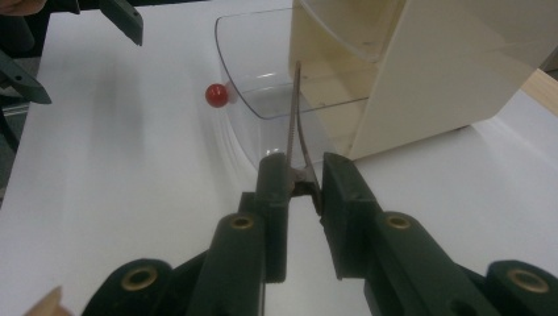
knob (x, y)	216,95
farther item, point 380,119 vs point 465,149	point 465,149
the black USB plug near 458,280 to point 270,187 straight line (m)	Can't see any black USB plug
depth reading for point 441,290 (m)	0.049
